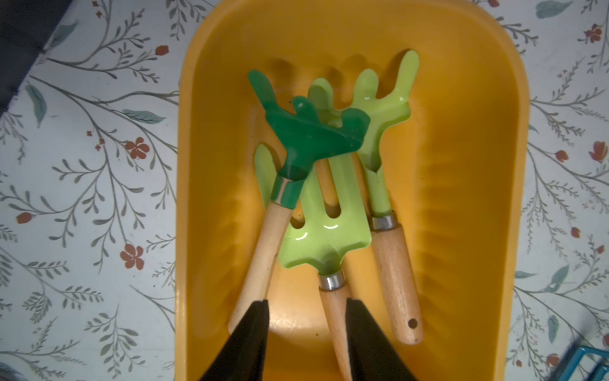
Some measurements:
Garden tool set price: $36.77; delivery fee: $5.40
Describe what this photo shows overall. Three small garden hand tools, one dark green and two light green, lie in a yellow-orange container. They have wooden handles, and the container sits on a pale surface with a floral pattern. Two dark gripper fingers show at the bottom edge.
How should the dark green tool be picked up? Grip it by its handle and lift it gently, since its head rests over the other tools.
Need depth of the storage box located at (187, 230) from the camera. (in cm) 9.7 centimetres
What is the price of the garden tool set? The garden tool set costs $36.77.
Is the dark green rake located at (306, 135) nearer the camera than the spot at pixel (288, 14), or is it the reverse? The spot at pixel (288, 14)
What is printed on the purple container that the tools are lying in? The container is yellow-orange, not purple.
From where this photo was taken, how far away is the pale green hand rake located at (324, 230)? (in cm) 15.4 centimetres
